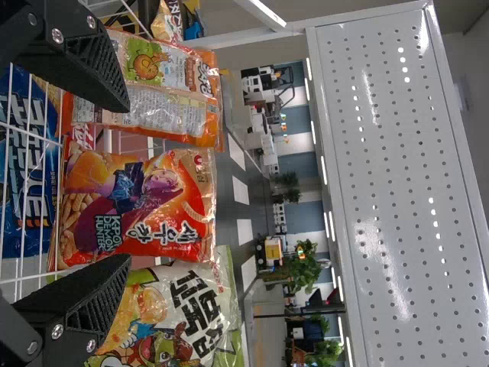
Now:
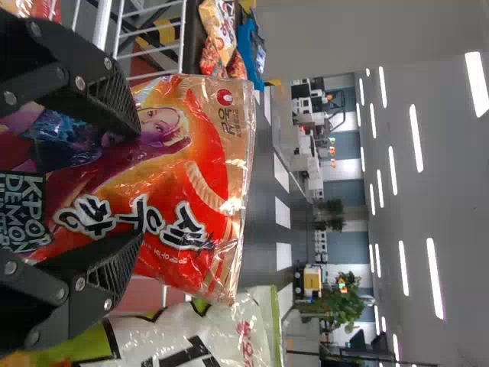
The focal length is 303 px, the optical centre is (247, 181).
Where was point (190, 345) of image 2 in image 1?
[189, 273]
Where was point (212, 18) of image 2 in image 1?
[163, 34]
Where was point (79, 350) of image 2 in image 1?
[140, 279]
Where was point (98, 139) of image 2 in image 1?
[140, 186]
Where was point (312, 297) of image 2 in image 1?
[274, 266]
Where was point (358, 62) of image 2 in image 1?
[297, 52]
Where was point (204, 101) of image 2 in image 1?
[188, 164]
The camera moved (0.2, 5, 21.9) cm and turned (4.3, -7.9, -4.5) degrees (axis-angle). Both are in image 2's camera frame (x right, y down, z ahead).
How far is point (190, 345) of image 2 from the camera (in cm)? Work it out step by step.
Same point in image 1: (189, 273)
Lens distortion: small
Corrected for the turn = (189, 273) rotated by (-4.3, 7.9, 4.5) degrees = (223, 293)
Parallax in y = 293 - 345 = -52 px
Pixels from centre = 293 - 181 = 112 px
Depth = (focal length * move down - pixels from centre * move ahead) / parallax = (303 * 5 - 112 * 21.9) / (-52) = (1515 - 2452.8) / (-52) = -937.8 / (-52) = 18.0 cm
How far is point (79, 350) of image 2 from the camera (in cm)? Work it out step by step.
Same point in image 1: (140, 279)
Lens distortion: small
Corrected for the turn = (140, 279) rotated by (-4.3, 7.9, 4.5) degrees = (175, 293)
Parallax in x = 175 - 79 = 96 px
Pixels from centre = 175 - 247 = -72 px
Depth = (focal length * move right - pixels from centre * move ahead) / parallax = (303 * 0.2 - (-72) * 21.9) / 96 = (60.6 - (-1576.8)) / 96 = 1637.4 / 96 = 17.1 cm
